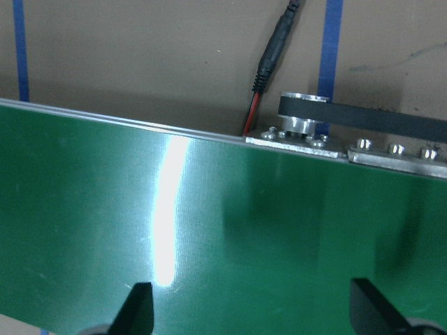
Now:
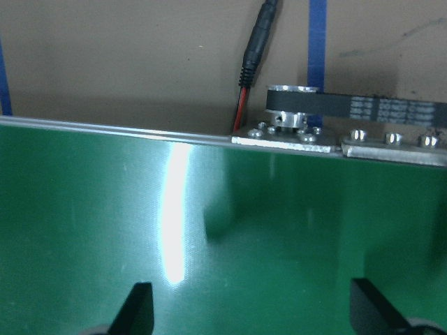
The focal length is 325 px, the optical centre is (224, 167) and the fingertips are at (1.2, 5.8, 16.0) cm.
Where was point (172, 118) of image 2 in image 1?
[186, 117]
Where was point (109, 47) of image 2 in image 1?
[130, 45]
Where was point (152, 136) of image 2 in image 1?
[165, 130]
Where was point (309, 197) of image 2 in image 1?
[314, 197]
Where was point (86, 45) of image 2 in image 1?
[107, 42]
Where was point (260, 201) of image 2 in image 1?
[266, 198]
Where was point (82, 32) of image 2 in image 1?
[104, 29]
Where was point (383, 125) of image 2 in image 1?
[386, 137]
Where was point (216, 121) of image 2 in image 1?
[228, 123]
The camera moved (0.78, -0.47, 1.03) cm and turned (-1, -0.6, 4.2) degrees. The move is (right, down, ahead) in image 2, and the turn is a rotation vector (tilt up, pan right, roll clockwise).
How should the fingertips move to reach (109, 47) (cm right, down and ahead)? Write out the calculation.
Same point in image 1: (130, 45)
Lens distortion: small
Without the rotation = (130, 45) rotated by (1, 0.6, -4.2) degrees = (124, 46)
Parallax in x = 124 − 109 = 15 px
Pixels from centre = 124 − 224 = -100 px
Depth = (focal length × move right − pixels from centre × move ahead) / parallax = (325 × 0.78 − (-100) × 1.03) / 15 = (253.5 − (-103)) / 15 = 356.5 / 15 = 23.8 cm
Right of the camera = (x − centre x) × depth / focal length = (109 − 224) × 23.8 / 325 = -8.4 cm
Down from the camera = (y − centre y) × depth / focal length = (47 − 167) × 23.8 / 325 = -8.8 cm
From the fingertips = (right, down, depth) − fingertips = (-8.4, -8.8, 23.8) − (1.2, 5.8, 16.0) = (-9.6, -14.6, 7.8) cm
Between the fingers? no
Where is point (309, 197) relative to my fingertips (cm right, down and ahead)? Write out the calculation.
Same point in image 1: (314, 197)
Lens distortion: small
Without the rotation = (314, 197) rotated by (1, 0.6, -4.2) degrees = (319, 185)
Parallax in y = 185 − 197 = -12 px
Pixels from centre = 185 − 167 = 18 px
Depth = (focal length × move down − pixels from centre × move ahead) / parallax = (325 × (-0.47) − 18 × 1.03) / (-12) = (-152.75 − 18.54) / (-12) = -171.29 / (-12) = 14.3 cm
Right of the camera = (x − centre x) × depth / focal length = (309 − 224) × 14.3 / 325 = 3.7 cm
Down from the camera = (y − centre y) × depth / focal length = (197 − 167) × 14.3 / 325 = 1.3 cm
From the fingertips = (right, down, depth) − fingertips = (3.7, 1.3, 14.3) − (1.2, 5.8, 16.0) = (2.5, -4.5, -1.7) cm
Between the fingers? no
